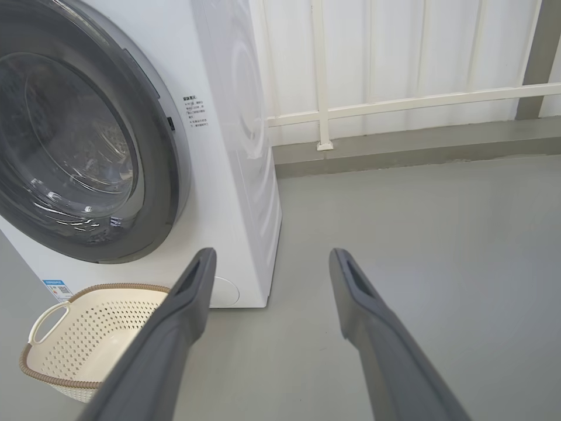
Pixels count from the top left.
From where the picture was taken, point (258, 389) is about 50.6 centimetres away.
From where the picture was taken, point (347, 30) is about 103.5 centimetres away.
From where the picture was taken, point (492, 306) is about 58.1 centimetres away.
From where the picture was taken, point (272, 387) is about 50.6 centimetres away.
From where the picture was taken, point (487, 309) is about 57.9 centimetres away.
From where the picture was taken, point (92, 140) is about 49.7 centimetres away.
